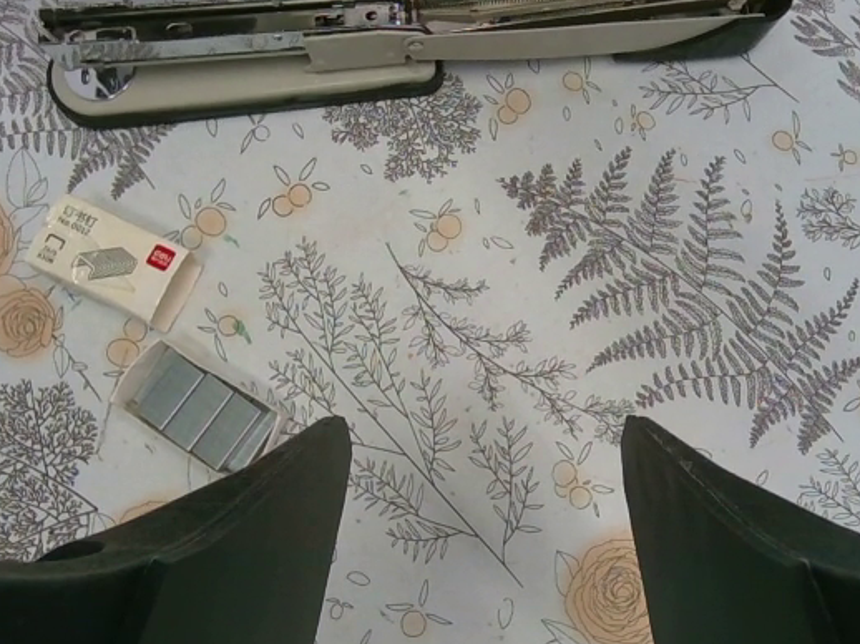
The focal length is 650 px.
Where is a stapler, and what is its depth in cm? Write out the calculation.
Location: (175, 62)
Opposite edges: (50, 70), (777, 18)
Size in pixels = √((777 − 50)² + (70 − 18)²) = 729 px
Actual size ≈ 29.1 cm
Distance = focal length × actual size / size in pixels = 650 × 29.1 / 729 = 25.9 cm
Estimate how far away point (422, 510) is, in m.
0.241
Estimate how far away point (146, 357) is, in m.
0.236
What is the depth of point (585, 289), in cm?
25.3
